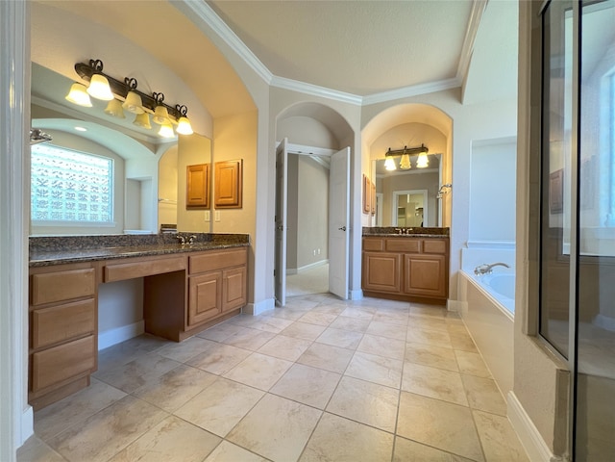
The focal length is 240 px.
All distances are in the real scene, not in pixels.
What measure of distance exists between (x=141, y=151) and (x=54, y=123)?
22.8 inches

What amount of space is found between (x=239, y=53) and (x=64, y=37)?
4.09ft

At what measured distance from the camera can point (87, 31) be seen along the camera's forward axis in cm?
172

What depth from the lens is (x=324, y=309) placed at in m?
2.79

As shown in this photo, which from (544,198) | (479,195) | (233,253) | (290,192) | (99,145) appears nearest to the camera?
(544,198)

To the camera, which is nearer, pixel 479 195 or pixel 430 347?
pixel 430 347

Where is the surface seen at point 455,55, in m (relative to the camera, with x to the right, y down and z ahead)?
(1.44, -1.71, 2.34)

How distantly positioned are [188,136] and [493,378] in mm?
3230

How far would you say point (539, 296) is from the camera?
3.45 ft

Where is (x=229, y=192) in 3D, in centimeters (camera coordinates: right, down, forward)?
(-87, -42, 265)

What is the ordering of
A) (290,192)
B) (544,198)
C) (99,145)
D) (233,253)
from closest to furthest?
(544,198) < (99,145) < (233,253) < (290,192)

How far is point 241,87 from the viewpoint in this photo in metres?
2.37

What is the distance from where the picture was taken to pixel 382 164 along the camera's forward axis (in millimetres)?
3689

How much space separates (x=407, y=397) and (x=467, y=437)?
0.97 ft

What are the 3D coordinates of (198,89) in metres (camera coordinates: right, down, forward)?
(-1.14, -1.48, 2.50)

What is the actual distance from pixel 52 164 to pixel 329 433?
89.1 inches

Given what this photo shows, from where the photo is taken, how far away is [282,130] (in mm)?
3191

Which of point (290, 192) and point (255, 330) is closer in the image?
point (255, 330)

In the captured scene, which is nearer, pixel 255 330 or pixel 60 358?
pixel 60 358

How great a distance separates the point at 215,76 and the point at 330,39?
1.13m

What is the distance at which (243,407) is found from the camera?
1212 millimetres

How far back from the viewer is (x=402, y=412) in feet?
3.93

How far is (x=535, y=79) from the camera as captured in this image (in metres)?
1.09
